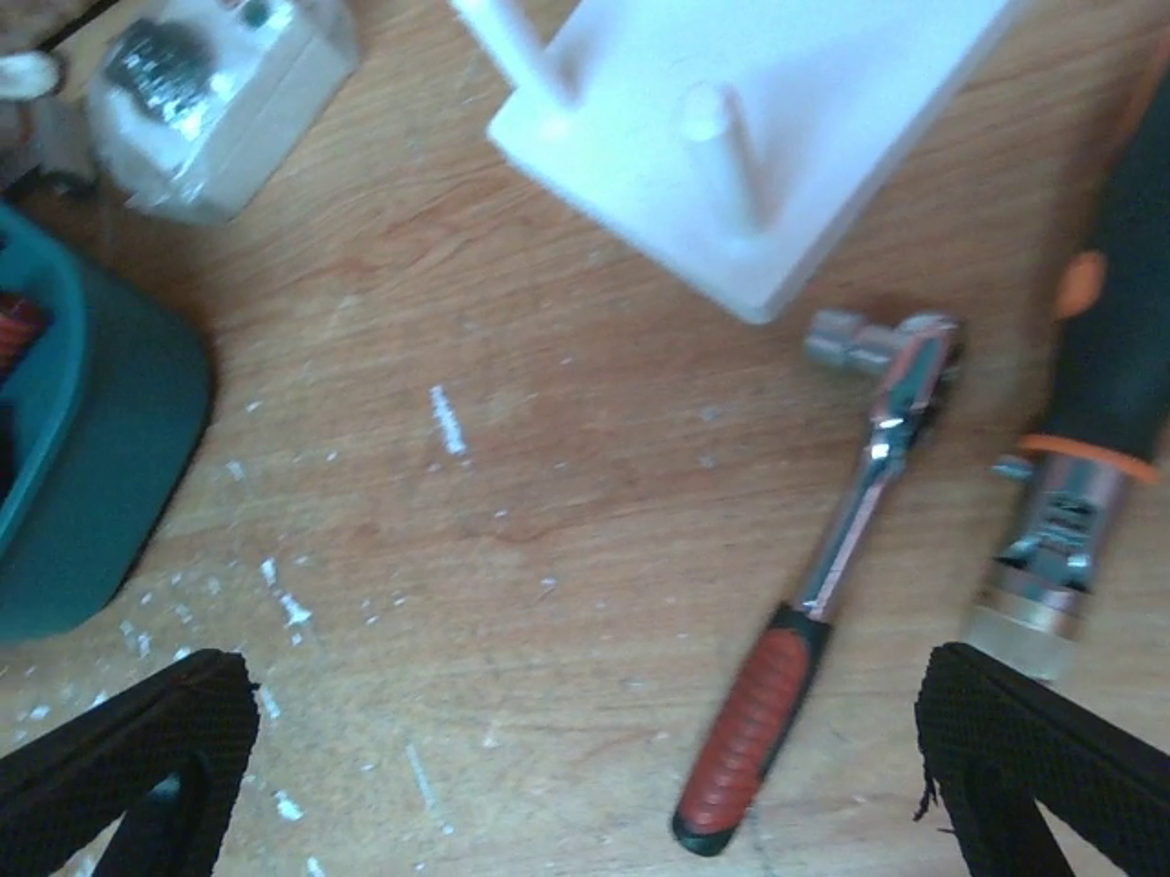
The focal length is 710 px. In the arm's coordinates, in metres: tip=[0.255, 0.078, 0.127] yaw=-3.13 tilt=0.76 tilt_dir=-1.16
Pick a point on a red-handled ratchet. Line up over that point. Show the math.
Red-handled ratchet: at (823, 603)
Where the gripper would land: (735, 635)
Gap right in the picture ≈ 0.025 m
Gap up in the picture ≈ 0.009 m
Picture right, in the arm's axes = (cos(yaw), sin(yaw)) = (cos(-3.13), sin(-3.13)) = (-1.000, -0.012)
Picture up, in the arm's axes = (-sin(yaw), cos(yaw)) = (0.012, -1.000)
Move = gap right * picture right + gap up * picture up = 0.025 * (-1.000, -0.012) + 0.009 * (0.012, -1.000) = (-0.025, -0.009) m
New position = tip + move = (0.255, 0.078) + (-0.025, -0.009) = (0.230, 0.069) m
Length of the move = sqrt((-0.025)^2 + (-0.009)^2) = 0.027 m
Lined up before the move (within 0.02 m)? 0.027 >= 0.02, so no
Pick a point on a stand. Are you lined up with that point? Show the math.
Stand: at (768, 128)
Where the gripper would land: (735, 635)
Gap right in the picture ≈ 0.021 m
Gap up in the picture ≈ 0.145 m
Picture right, in the arm's axes = (cos(yaw), sin(yaw)) = (cos(-3.13), sin(-3.13)) = (-1.000, -0.012)
Picture up, in the arm's axes = (-sin(yaw), cos(yaw)) = (0.012, -1.000)
Move = gap right * picture right + gap up * picture up = 0.021 * (-1.000, -0.012) + 0.145 * (0.012, -1.000) = (-0.019, -0.145) m
New position = tip + move = (0.255, 0.078) + (-0.019, -0.145) = (0.236, -0.067) m
Length of the move = sqrt((-0.019)^2 + (-0.145)^2) = 0.146 m
Lined up (within 0.02 m)? 0.146 >= 0.02, so no
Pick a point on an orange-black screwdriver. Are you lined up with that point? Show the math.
Orange-black screwdriver: at (1079, 421)
Where the gripper would land: (735, 635)
Gap right in the picture ≈ 0.085 m
Gap up in the picture ≈ 0.049 m
Picture right, in the arm's axes = (cos(yaw), sin(yaw)) = (cos(-3.13), sin(-3.13)) = (-1.000, -0.012)
Picture up, in the arm's axes = (-sin(yaw), cos(yaw)) = (0.012, -1.000)
Move = gap right * picture right + gap up * picture up = 0.085 * (-1.000, -0.012) + 0.049 * (0.012, -1.000) = (-0.084, -0.050) m
New position = tip + move = (0.255, 0.078) + (-0.084, -0.050) = (0.171, 0.028) m
Length of the move = sqrt((-0.084)^2 + (-0.050)^2) = 0.098 m
Lined up (within 0.02 m)? 0.098 >= 0.02, so no
